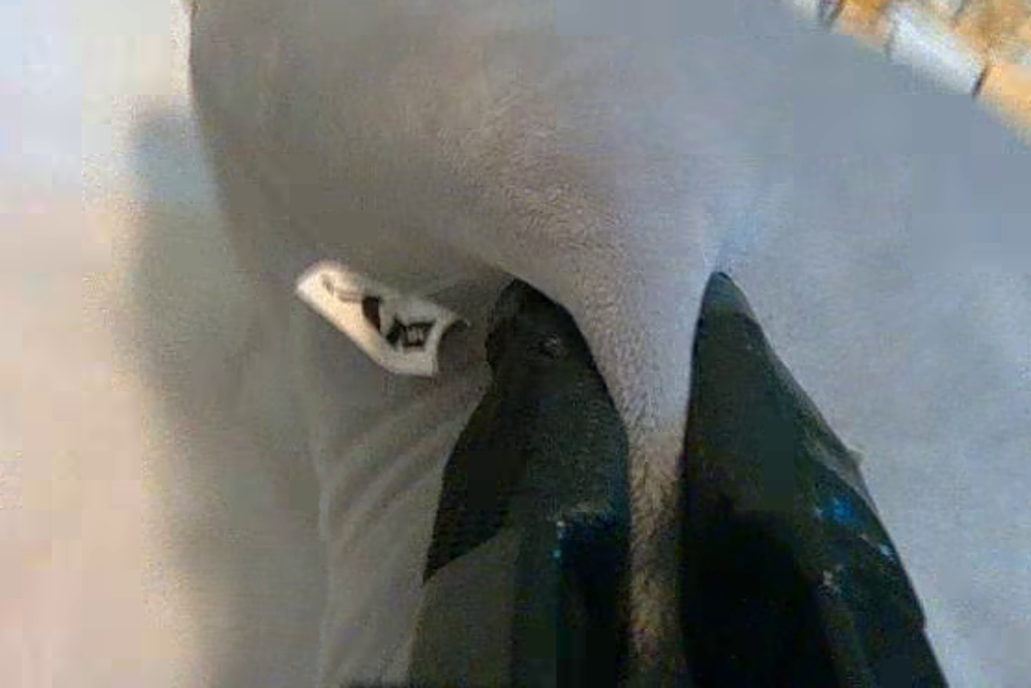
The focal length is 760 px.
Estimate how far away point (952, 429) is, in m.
0.132
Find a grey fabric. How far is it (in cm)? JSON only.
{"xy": [458, 95], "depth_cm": 10.5}
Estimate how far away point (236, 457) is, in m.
0.224
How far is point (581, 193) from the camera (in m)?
0.079
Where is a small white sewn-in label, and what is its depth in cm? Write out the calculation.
Position in the image: (397, 327)
Opposite edges: (359, 345), (384, 285)
Size in pixels = √((384 − 359)² + (345 − 285)²) = 65 px
Actual size ≈ 1.0 cm
Depth = focal length × actual size ÷ size in pixels = 760 × 1.0 ÷ 65 = 11.7 cm
